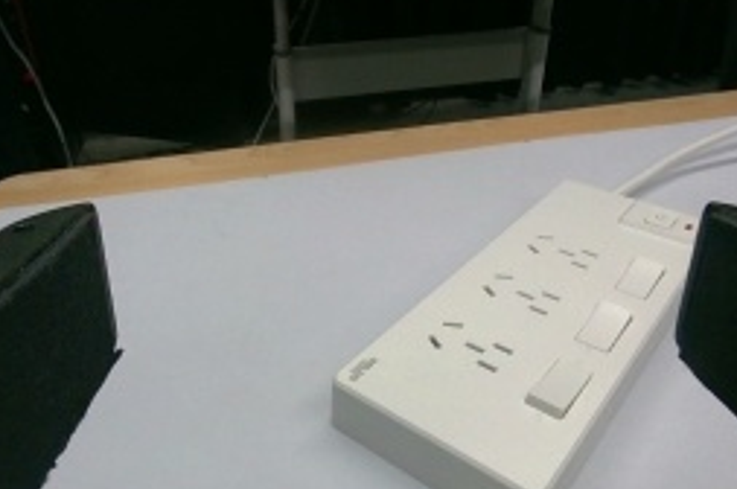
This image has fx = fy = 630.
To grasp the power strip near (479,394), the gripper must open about 8.8 cm.
